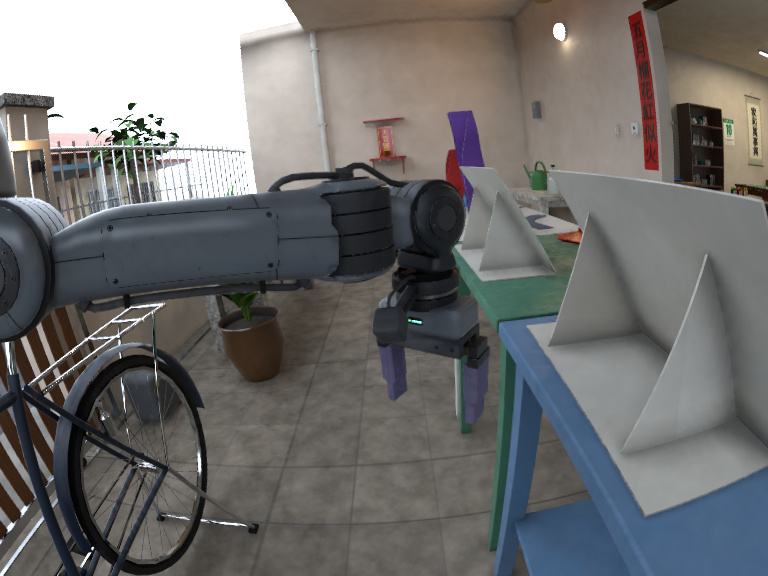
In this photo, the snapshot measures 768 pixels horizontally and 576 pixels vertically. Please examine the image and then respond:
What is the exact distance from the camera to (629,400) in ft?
1.29

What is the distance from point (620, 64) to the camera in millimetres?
2190

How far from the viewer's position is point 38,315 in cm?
18.4

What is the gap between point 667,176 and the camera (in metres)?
2.06

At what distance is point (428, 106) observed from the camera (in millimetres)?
4421

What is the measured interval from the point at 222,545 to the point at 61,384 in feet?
4.01

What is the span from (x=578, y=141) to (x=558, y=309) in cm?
325.1

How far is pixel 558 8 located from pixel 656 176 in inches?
82.05

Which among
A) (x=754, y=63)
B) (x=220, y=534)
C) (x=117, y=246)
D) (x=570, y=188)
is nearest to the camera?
(x=117, y=246)

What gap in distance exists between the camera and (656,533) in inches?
8.67

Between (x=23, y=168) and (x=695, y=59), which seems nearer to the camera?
(x=23, y=168)

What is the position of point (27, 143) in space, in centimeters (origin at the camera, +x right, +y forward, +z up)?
(-161.0, 112.8, 65.3)

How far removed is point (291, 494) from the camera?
128.0 cm

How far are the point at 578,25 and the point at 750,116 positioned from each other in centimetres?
500.9

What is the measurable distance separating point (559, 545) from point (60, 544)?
3.608 feet

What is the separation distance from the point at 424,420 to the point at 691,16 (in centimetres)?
513.5

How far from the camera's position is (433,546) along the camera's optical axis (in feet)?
3.32

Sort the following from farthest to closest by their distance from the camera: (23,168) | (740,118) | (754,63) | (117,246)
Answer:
1. (740,118)
2. (754,63)
3. (23,168)
4. (117,246)

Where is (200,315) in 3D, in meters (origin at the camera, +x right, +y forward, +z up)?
(-1.588, 3.085, -0.238)

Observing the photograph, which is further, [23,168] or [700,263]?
[23,168]

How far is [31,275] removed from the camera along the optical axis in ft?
0.56

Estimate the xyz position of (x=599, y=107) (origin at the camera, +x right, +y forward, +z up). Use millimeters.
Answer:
(1818, 2665, 1522)

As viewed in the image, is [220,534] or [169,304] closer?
[220,534]
